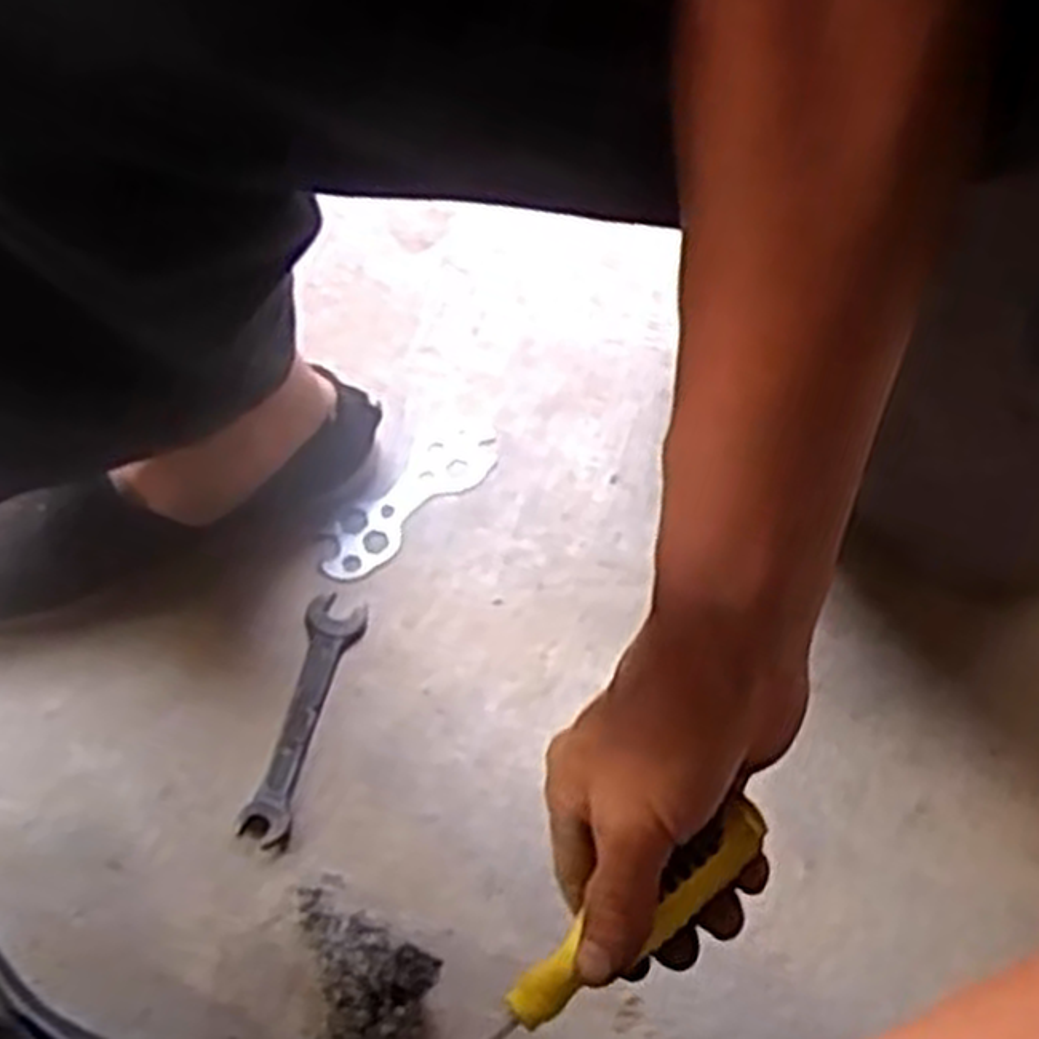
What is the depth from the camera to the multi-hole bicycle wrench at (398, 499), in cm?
72.1
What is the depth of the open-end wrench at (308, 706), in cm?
64.8
